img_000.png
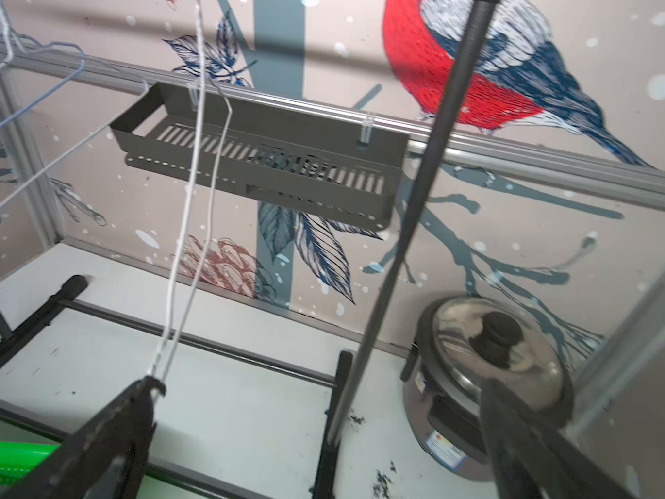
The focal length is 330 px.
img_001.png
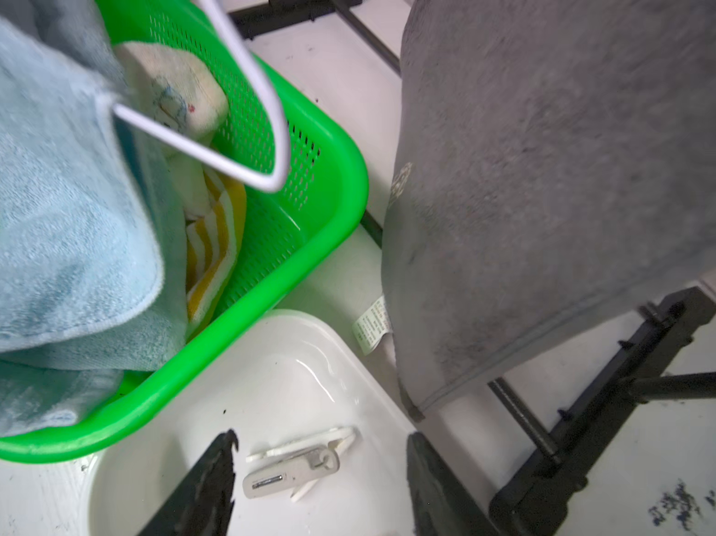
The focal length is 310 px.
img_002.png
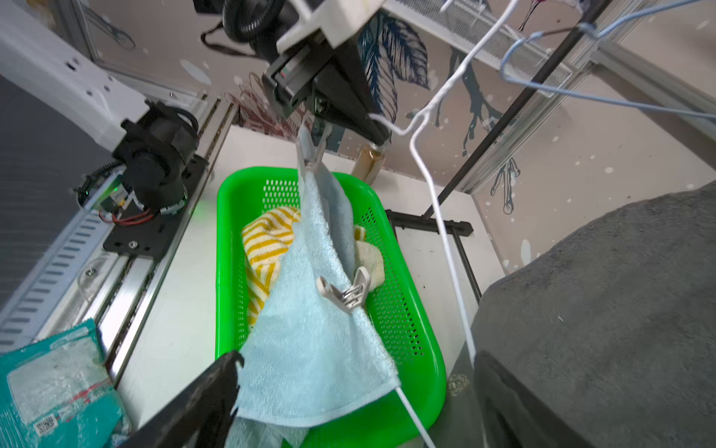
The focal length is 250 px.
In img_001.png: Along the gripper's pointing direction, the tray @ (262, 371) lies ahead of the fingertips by 5.0 inches.
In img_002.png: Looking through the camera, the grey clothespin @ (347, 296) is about 7.8 inches away.
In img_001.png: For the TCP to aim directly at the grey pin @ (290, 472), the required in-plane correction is 0.8 inches left and 4.1 inches down.
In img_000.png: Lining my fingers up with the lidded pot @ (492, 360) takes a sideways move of 9.2 inches right.
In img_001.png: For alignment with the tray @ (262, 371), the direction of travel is left.
